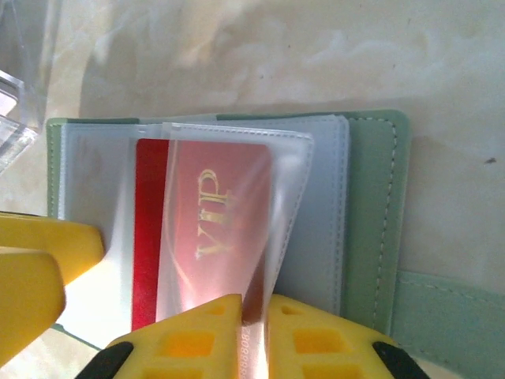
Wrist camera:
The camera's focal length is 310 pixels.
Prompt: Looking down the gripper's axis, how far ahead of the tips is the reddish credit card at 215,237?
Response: About 12 millimeters.

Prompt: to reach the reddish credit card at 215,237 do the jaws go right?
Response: No.

